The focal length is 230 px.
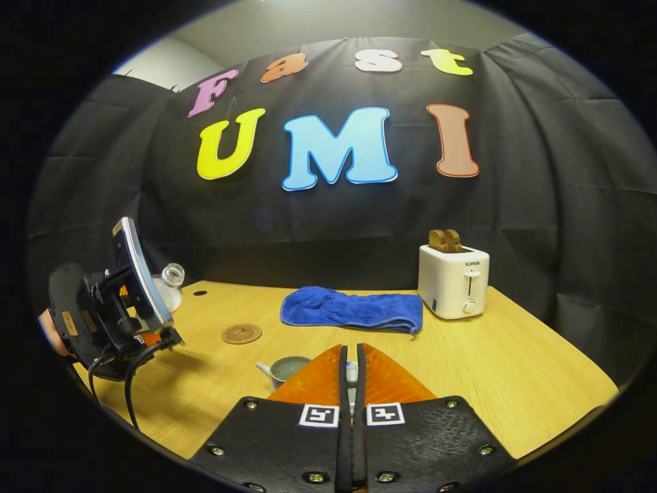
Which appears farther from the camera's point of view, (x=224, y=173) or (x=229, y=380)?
(x=224, y=173)

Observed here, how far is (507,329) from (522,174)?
55.9cm

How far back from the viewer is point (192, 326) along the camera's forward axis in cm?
42.9

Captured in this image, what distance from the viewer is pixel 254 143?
2.171ft

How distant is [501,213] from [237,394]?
80.0 centimetres

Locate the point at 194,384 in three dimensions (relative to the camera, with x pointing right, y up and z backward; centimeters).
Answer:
(-21.6, -23.4, -22.0)

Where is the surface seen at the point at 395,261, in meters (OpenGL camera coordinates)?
(0.193, -0.050, -0.612)

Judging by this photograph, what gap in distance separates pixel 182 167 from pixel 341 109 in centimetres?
70.0

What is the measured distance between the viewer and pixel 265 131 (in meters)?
0.654

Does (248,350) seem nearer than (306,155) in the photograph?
Yes

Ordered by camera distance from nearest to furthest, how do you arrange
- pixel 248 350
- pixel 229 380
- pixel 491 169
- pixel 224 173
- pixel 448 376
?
pixel 448 376
pixel 229 380
pixel 248 350
pixel 491 169
pixel 224 173

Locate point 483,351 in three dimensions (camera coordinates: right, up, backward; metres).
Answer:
(0.247, -0.195, -0.248)

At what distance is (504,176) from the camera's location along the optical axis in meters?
0.485

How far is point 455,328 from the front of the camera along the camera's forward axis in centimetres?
35.0

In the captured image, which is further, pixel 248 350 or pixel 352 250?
pixel 352 250

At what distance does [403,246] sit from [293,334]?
0.402 meters

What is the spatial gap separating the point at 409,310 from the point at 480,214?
1.340ft

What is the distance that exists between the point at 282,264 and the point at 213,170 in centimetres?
48.3

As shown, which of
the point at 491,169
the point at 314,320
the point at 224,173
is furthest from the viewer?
the point at 224,173

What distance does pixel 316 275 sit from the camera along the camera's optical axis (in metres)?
0.679

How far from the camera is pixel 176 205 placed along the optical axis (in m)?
0.751

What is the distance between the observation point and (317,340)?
379 millimetres

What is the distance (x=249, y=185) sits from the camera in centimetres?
68.3
